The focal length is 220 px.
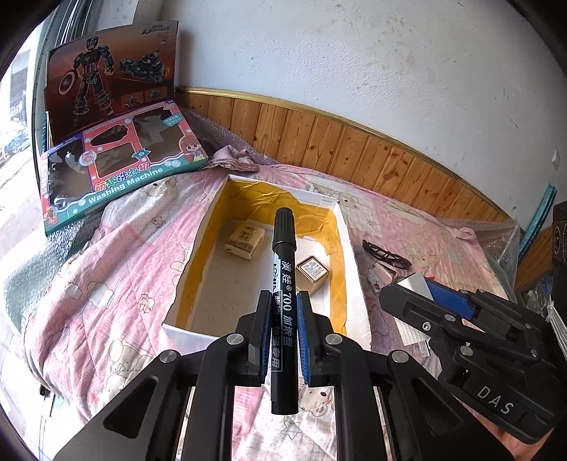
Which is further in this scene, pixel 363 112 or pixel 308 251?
pixel 363 112

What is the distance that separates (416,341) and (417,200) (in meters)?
0.81

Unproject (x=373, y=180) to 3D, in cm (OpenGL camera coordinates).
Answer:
(32.7, 21.8, -72.2)

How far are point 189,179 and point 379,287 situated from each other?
53.4 centimetres

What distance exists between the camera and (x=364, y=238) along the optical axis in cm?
55.6

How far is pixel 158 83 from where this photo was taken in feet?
1.58

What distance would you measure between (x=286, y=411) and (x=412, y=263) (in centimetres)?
57.5

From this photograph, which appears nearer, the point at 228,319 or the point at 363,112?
the point at 228,319

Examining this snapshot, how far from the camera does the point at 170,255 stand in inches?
14.98

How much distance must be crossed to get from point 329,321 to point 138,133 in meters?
0.66

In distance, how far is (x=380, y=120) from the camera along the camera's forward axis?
0.58 meters

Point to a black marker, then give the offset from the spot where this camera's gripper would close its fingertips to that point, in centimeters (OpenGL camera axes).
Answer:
[283, 262], offset (0.0, 2.1, -0.3)

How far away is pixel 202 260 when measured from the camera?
0.34 meters

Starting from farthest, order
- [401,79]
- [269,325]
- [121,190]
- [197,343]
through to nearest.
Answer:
[401,79]
[121,190]
[197,343]
[269,325]

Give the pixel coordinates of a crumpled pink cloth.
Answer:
(234,157)

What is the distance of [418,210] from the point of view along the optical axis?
2.474 feet

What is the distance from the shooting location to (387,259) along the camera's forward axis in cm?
49.1

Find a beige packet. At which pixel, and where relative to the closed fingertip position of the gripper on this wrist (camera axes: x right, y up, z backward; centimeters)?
(244, 237), offset (-7.5, 4.0, -29.1)

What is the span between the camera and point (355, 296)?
266 millimetres

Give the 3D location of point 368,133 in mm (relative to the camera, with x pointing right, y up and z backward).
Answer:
(280, 350, -616)

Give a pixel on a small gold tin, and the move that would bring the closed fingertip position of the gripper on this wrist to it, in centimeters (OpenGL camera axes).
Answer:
[312, 271], offset (4.9, -1.8, -23.7)
